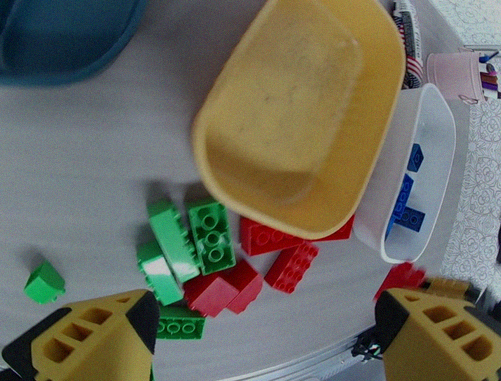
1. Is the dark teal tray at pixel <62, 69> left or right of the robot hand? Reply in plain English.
From the hand's current position, the dark teal tray at pixel <62, 69> is to the left.
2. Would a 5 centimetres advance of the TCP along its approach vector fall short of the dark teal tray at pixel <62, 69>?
Yes
